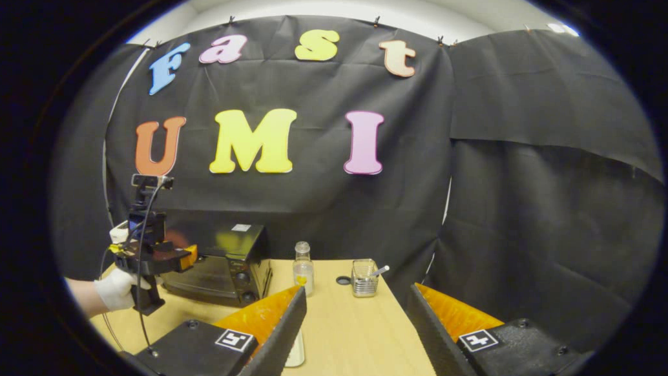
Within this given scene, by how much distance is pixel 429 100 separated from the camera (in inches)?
32.47

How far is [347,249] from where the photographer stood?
835mm

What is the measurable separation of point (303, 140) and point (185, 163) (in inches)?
19.58

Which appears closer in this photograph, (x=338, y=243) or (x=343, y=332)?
(x=343, y=332)

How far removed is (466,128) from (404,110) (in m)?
0.289

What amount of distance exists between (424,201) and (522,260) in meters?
0.515

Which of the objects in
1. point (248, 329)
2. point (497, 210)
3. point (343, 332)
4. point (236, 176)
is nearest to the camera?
point (248, 329)

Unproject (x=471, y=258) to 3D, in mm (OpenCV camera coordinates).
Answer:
(546, 304, 643)

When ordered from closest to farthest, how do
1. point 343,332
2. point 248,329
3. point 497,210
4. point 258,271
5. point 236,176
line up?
point 248,329, point 343,332, point 258,271, point 497,210, point 236,176

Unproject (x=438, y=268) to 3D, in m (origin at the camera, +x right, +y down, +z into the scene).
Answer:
(0.494, 0.424, 0.816)

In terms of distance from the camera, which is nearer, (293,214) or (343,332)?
(343,332)

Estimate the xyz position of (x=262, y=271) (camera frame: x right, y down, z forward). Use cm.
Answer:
(-20.6, 25.6, 51.2)

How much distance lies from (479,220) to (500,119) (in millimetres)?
467

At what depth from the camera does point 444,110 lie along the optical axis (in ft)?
2.707

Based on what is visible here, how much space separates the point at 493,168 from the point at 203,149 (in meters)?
1.123

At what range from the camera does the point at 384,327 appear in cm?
38.4

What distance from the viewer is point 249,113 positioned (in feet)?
2.474

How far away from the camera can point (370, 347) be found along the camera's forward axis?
0.318 metres

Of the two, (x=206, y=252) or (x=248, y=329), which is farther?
(x=206, y=252)

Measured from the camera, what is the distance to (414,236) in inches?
33.78

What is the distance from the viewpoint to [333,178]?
80.5 cm

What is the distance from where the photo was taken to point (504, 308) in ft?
1.348

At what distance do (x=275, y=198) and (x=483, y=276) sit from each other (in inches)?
34.92
